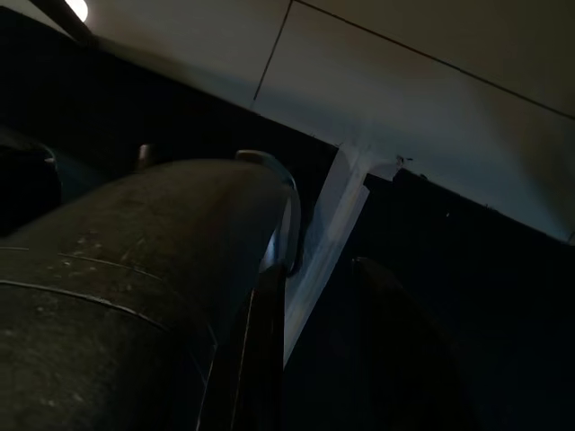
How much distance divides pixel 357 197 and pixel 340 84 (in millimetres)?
191

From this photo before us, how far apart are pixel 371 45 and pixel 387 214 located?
27.9 cm

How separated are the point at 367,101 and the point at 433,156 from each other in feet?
0.468

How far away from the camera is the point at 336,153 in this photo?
0.626 meters

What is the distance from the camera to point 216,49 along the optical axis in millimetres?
623

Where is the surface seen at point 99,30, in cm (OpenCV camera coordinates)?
(-32.5, -31.5, 63.5)

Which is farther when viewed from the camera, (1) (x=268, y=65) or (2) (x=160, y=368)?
(1) (x=268, y=65)

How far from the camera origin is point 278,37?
610mm

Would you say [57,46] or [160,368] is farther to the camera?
[57,46]

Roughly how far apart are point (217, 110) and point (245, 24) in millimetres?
149

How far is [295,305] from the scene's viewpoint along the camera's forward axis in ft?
2.211

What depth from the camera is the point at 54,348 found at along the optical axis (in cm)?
11.3

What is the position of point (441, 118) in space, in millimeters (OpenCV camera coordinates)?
(252, -153, 597)

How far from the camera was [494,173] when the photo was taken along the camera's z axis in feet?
1.978

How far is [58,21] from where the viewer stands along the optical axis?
20.94 inches

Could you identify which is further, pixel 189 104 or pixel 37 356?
pixel 189 104

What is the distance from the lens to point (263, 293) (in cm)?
9.1

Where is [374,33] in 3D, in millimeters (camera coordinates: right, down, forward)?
(142, -289, 594)

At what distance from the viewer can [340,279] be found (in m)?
0.655

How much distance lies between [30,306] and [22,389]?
0.027 m

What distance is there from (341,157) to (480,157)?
22.5 centimetres
